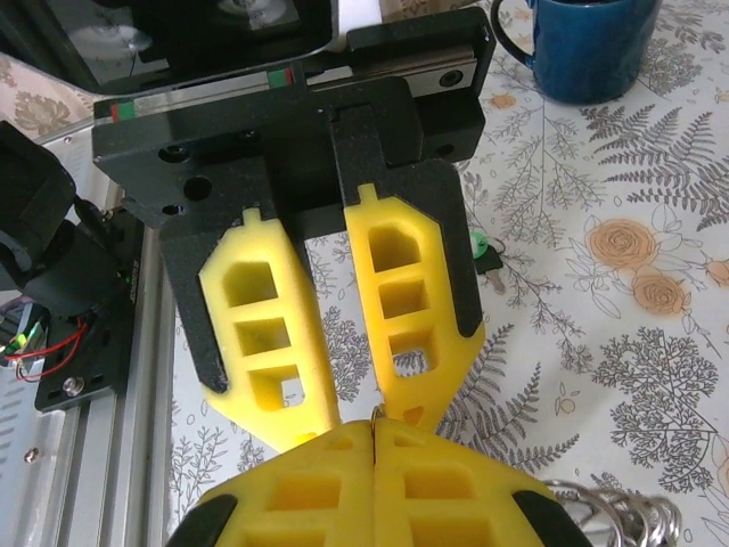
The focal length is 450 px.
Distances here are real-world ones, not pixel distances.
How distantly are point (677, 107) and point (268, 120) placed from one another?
1.196 feet

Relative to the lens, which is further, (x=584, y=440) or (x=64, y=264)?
(x=64, y=264)

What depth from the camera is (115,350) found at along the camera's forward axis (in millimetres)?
331

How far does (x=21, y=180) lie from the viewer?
279mm

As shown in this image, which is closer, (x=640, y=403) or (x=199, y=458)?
(x=640, y=403)

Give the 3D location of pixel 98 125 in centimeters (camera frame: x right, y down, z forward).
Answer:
(-6.2, -3.4, 10.1)

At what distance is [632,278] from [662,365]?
57 millimetres

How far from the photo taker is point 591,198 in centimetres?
31.2

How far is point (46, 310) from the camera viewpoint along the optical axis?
0.380 meters

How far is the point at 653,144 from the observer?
32.5 cm

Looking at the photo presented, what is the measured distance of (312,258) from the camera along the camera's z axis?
0.347m

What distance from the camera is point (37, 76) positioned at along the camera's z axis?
52.4 cm

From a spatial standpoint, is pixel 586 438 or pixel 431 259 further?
pixel 586 438

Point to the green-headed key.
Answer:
(478,242)

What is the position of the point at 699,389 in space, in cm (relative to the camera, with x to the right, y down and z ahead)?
(17.3, 6.0, 22.9)

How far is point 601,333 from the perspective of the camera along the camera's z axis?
0.258 metres

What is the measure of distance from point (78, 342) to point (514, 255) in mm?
332

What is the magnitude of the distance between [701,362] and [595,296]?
0.063 metres
